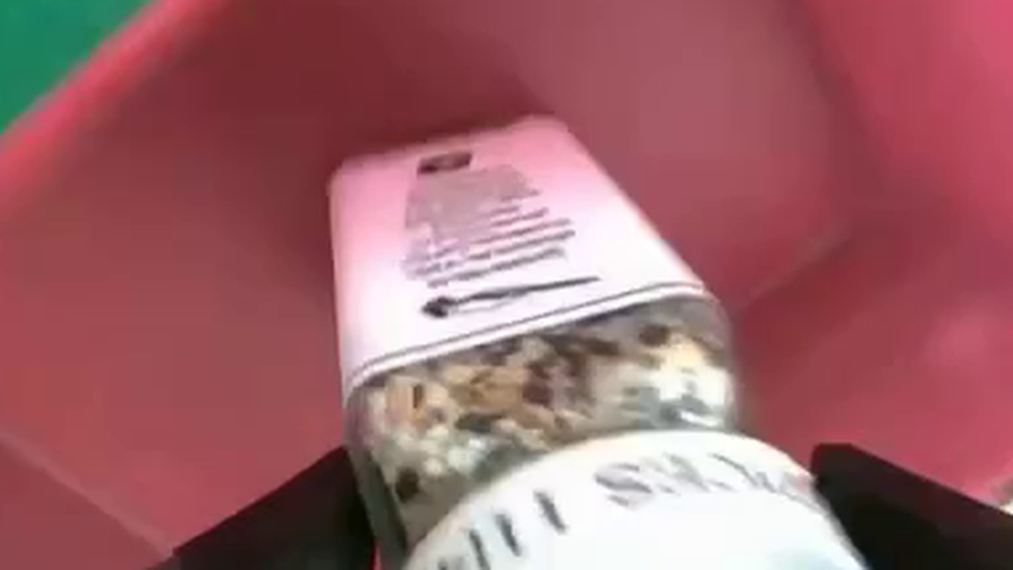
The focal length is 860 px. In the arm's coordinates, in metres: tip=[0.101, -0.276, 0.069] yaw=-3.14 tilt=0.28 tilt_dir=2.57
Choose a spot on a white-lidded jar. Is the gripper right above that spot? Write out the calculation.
White-lidded jar: at (576, 518)
Spot straight below the gripper: (604, 485)
Gap right in the image ~ -0.013 m
Gap up in the image ~ 0.022 m (measured in the arm's xy plane; from this camera angle, the point appears below the landing spot)
Image right, in the arm's axes = (cos(yaw), sin(yaw)) = (cos(-3.14), sin(-3.14)) = (-1.000, -0.002)
Image up, in the arm's axes = (-sin(yaw), cos(yaw)) = (0.002, -1.000)
Move = gap right * image right + gap up * image up = -0.013 * (-1.000, -0.002) + 0.022 * (0.002, -1.000) = (0.013, -0.022) m
New position = tip + move = (0.101, -0.276) + (0.013, -0.022) = (0.114, -0.298) m
Length of the move = sqrt(0.013**2 + (-0.022)**2) = 0.026 m
Lined up (within 0.02 m)? 0.026 >= 0.02, so no
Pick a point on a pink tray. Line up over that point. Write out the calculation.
Pink tray: at (910, 149)
Spot straight below the gripper: (604, 485)
Gap right in the image ~ 0.075 m
Gap up in the image ~ 0.024 m
Image right, in the arm's axes = (cos(yaw), sin(yaw)) = (cos(-3.14), sin(-3.14)) = (-1.000, -0.002)
Image up, in the arm's axes = (-sin(yaw), cos(yaw)) = (0.002, -1.000)
Move = gap right * image right + gap up * image up = 0.075 * (-1.000, -0.002) + 0.024 * (0.002, -1.000) = (-0.075, -0.024) m
New position = tip + move = (0.101, -0.276) + (-0.075, -0.024) = (0.026, -0.300) m
Length of the move = sqrt((-0.075)**2 + (-0.024)**2) = 0.079 m
Already lined up (within 0.02 m)? 0.079 >= 0.02, so no
